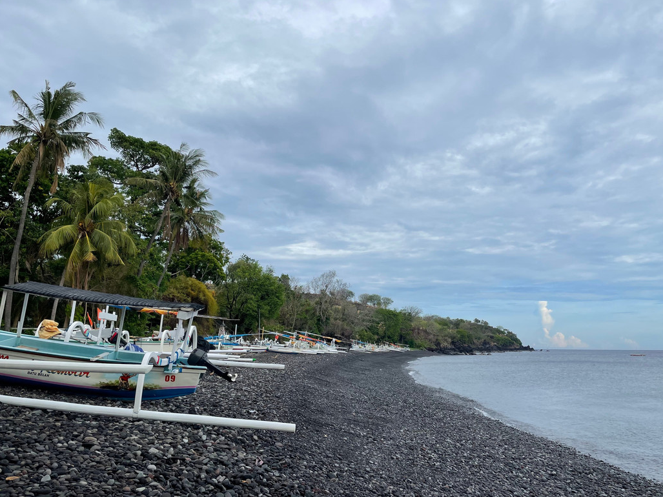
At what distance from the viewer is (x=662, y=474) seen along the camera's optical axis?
1141 centimetres

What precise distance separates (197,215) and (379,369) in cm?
2029

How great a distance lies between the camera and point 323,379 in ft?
70.2

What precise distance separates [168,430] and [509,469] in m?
7.51

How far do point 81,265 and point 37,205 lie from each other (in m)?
4.42

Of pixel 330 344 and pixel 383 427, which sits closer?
pixel 383 427

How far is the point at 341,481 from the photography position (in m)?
6.46

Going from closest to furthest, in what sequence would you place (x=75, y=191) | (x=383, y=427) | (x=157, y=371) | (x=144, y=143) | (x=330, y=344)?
1. (x=157, y=371)
2. (x=383, y=427)
3. (x=75, y=191)
4. (x=144, y=143)
5. (x=330, y=344)

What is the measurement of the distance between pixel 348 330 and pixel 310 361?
4444 cm

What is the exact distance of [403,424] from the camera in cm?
1281

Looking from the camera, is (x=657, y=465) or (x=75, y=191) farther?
(x=75, y=191)

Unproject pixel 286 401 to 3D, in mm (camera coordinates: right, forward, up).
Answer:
(-1198, 11647, -4136)

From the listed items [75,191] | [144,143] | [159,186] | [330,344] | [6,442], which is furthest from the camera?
[330,344]

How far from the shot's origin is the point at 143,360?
7.14 m

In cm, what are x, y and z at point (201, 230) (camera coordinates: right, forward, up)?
(-1016, 3398, 138)

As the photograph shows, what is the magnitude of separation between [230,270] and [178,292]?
43.7ft

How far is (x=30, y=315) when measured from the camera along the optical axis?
26329 millimetres

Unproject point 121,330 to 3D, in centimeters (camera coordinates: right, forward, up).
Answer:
(-481, 994, -187)

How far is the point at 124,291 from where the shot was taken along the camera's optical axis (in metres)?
28.3

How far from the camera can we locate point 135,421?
6895 mm

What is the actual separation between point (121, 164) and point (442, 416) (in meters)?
31.9

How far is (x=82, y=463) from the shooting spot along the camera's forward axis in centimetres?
505
